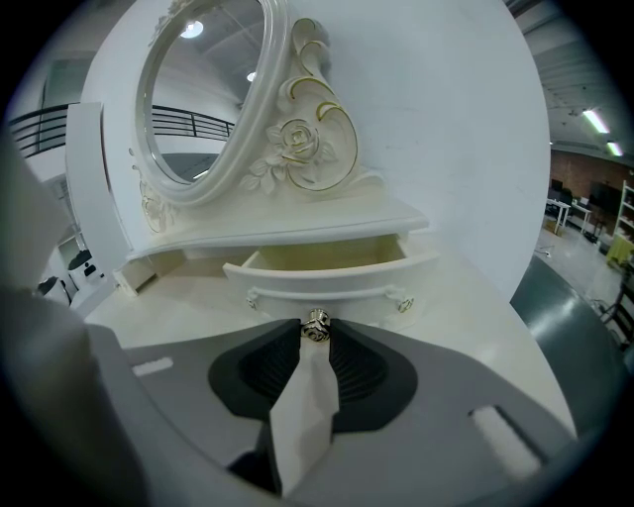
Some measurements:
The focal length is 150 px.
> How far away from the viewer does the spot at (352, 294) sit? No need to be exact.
Around 109 millimeters.
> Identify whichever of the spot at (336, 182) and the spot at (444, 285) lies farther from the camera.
The spot at (336, 182).
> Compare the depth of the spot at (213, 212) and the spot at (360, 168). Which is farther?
The spot at (213, 212).
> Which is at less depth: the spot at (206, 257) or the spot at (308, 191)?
The spot at (308, 191).
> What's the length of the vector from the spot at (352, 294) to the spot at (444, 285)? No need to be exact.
Around 140 millimeters.
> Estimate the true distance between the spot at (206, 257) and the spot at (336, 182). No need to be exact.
Around 371 millimeters.
